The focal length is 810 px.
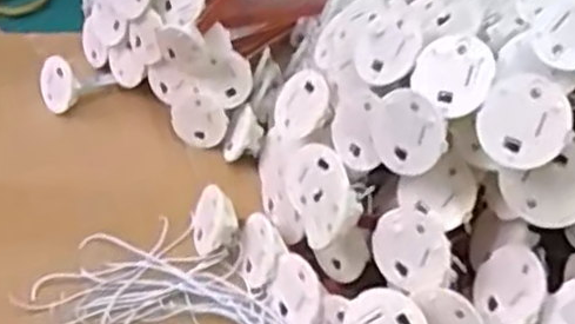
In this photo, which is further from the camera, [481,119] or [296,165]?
[296,165]

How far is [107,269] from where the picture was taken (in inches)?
17.21

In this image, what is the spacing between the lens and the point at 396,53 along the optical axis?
40.8cm

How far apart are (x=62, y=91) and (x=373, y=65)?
23.3 centimetres

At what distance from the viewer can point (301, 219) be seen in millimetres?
454

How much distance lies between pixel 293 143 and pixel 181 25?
12.1 cm

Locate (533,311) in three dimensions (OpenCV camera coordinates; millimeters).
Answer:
(104, 63, 383)

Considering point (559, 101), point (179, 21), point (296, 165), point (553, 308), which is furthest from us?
point (179, 21)

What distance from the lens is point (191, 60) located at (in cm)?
52.2

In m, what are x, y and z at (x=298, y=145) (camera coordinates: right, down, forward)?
(0.005, -0.009, 0.446)

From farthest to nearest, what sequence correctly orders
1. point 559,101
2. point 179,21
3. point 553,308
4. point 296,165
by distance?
point 179,21 > point 296,165 > point 553,308 > point 559,101

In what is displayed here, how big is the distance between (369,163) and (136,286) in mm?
137

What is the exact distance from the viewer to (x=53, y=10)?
68.8 cm

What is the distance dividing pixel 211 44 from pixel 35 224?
15.7 centimetres

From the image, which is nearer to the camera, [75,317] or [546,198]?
[546,198]

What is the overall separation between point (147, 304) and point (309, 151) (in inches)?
4.58

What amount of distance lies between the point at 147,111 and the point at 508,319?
0.28 metres

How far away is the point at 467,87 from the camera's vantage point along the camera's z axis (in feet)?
1.26

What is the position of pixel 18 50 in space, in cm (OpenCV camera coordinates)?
(-20.7, -8.5, 60.2)

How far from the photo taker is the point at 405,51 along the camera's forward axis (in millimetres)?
407

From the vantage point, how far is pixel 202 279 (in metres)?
0.45

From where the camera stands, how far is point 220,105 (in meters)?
0.53

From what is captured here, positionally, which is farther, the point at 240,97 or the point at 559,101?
the point at 240,97
